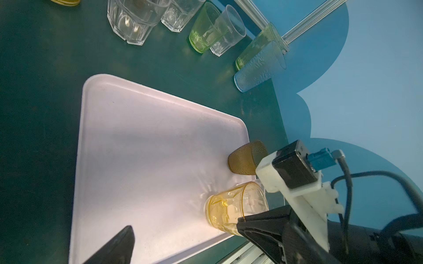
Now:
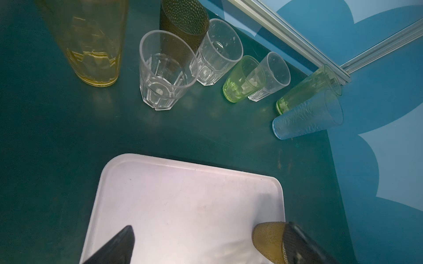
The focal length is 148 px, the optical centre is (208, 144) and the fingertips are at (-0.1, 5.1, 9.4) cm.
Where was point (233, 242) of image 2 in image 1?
[213, 166]
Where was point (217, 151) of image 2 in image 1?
[191, 92]
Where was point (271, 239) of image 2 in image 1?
[243, 155]
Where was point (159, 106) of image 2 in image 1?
[131, 39]
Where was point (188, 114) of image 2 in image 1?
[159, 55]
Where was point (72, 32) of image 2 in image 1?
out of view
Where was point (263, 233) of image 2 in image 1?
[236, 154]
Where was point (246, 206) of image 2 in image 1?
[220, 139]
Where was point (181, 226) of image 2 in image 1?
[168, 149]
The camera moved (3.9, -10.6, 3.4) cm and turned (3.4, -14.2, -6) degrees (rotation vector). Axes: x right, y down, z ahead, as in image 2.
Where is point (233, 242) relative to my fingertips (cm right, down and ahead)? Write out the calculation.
In image 1: (213, 166)
Lens distortion: small, but non-square pixels can throw off triangulation
Estimated depth ≈ 28.5 cm
Right of the camera ≈ 4.8 cm
Down from the camera ≈ 17.4 cm
Offset = (right, down, depth) − fingertips = (4.8, 17.4, 28.5) − (-0.1, 5.1, 9.4) = (4.9, 12.3, 19.1) cm
If I closed now, would that point be between the fingertips? no
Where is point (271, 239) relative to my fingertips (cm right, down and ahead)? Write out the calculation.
In image 1: (243, 155)
Lens distortion: small, but non-square pixels can throw off triangulation
Estimated depth ≈ 26.4 cm
Right of the camera ≈ 11.3 cm
Down from the camera ≈ 15.7 cm
Offset = (right, down, depth) − fingertips = (11.3, 15.7, 26.4) − (-0.1, 5.1, 9.4) = (11.4, 10.6, 17.0) cm
If I closed now, would that point be between the fingertips? no
